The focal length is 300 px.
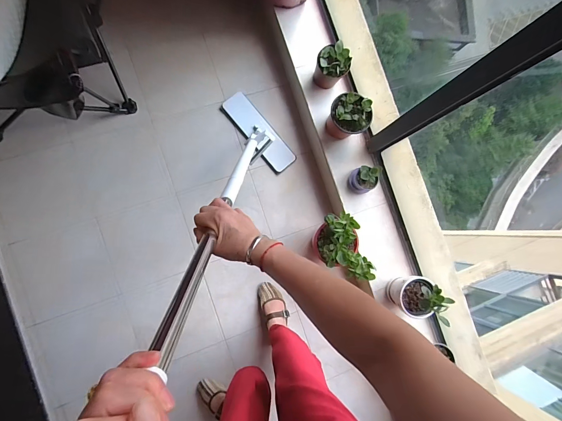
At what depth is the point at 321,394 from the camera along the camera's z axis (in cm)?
62.1

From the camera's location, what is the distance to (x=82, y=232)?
1.120 m

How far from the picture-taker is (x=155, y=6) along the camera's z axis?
118.3cm

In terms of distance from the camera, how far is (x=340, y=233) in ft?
3.212

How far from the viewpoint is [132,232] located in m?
1.147

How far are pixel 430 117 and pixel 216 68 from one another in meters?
0.833

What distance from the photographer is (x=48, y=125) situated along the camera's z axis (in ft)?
3.627

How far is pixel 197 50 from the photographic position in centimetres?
119.9

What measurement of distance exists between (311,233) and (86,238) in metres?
0.849

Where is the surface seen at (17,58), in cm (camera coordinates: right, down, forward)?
(-75.0, -43.3, 85.8)

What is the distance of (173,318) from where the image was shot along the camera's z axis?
0.972ft

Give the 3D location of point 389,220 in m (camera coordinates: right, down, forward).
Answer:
(0.406, 0.038, 1.124)

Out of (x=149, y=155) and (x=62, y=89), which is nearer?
(x=62, y=89)

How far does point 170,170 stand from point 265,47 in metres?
0.645

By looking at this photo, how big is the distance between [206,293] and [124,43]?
1.015m

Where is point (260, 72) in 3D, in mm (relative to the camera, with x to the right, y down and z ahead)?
(-85, -569, 1233)

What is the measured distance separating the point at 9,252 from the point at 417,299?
4.677ft

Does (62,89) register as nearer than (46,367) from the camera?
Yes

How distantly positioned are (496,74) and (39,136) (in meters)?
1.405

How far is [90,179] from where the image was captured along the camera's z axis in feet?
3.726
